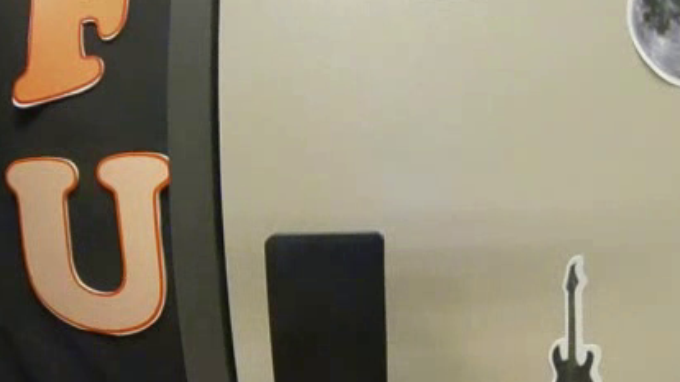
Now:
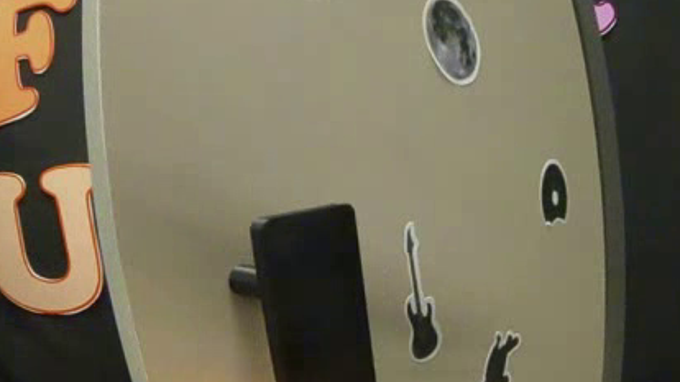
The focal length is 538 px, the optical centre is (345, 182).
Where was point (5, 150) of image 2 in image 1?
[58, 130]
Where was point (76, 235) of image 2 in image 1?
[135, 240]
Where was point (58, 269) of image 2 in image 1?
[110, 280]
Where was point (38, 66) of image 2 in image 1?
[106, 31]
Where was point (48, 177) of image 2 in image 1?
[107, 167]
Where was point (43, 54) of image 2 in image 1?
[113, 18]
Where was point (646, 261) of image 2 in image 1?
out of view
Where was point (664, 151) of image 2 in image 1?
out of view
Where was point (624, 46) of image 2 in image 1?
out of view
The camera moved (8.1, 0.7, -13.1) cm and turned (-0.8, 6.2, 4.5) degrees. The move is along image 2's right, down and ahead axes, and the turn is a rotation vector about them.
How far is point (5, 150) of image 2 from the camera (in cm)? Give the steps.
In image 1: (58, 130)
Lens distortion: too large to triangulate
Depth ~ 83.0 cm
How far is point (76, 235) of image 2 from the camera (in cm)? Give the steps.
In image 1: (135, 240)
Lens distortion: too large to triangulate
Depth ~ 82.8 cm
